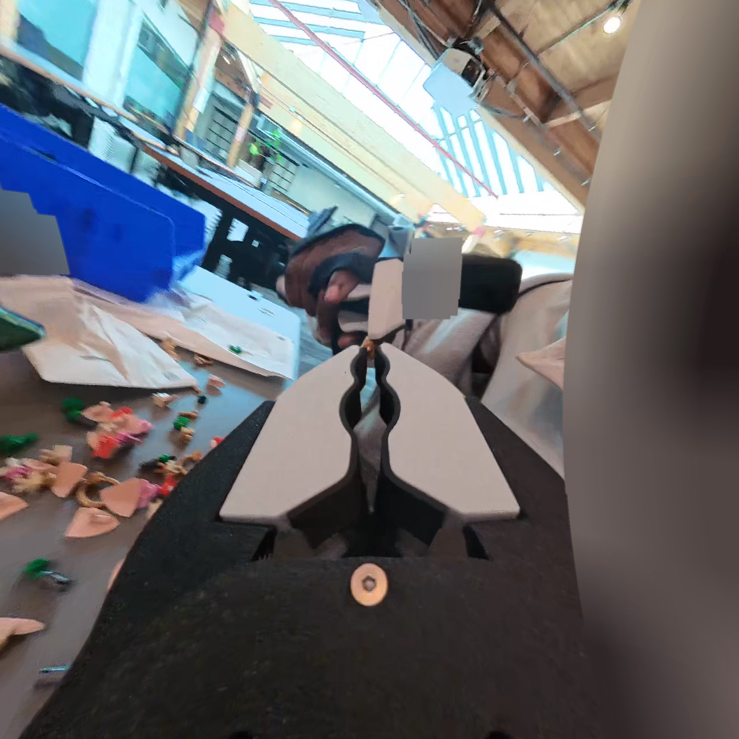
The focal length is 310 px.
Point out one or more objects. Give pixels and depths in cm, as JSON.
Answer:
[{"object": "grey tabletop", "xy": [56, 535], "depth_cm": 14.7}, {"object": "blue plastic bin", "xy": [120, 236], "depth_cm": 31.5}]

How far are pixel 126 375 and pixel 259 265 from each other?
1906mm

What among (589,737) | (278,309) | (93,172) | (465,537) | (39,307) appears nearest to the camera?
(589,737)

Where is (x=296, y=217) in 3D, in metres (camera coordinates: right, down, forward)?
(-0.653, -1.357, 2.763)

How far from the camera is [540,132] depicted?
377.3cm

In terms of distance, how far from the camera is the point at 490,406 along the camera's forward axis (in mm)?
294

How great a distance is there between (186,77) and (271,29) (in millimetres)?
4965

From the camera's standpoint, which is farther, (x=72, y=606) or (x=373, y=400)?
(x=373, y=400)

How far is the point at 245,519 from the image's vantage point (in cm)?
6.4

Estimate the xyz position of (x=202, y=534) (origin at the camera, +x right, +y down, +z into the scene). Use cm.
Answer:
(-3.3, 3.2, 6.1)

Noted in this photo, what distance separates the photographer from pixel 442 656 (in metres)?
0.04

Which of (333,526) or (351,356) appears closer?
(333,526)

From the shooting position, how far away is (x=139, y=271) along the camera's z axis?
33.7 cm

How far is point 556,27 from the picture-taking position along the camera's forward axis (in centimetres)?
286.3

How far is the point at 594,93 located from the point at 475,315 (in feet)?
14.45

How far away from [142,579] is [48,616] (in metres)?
0.13

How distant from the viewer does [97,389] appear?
0.23 meters

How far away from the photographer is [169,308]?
0.38 m
